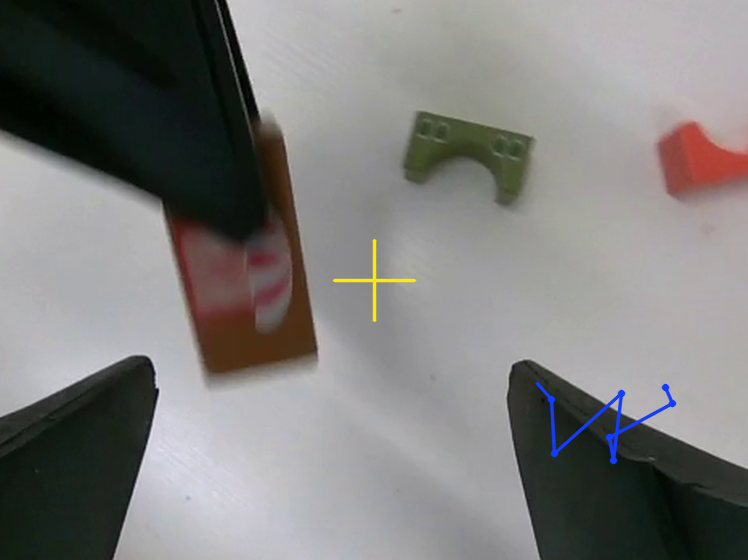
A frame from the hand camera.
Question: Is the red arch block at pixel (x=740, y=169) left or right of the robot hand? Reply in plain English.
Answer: Right!

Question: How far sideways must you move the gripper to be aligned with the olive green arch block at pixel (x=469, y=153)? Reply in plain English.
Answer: Should be 2.6 in right.

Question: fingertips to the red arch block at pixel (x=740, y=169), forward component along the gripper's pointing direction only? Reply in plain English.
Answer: About 6.1 in.

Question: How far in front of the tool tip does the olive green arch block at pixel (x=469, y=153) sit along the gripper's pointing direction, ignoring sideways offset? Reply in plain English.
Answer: Something like 7.3 in.

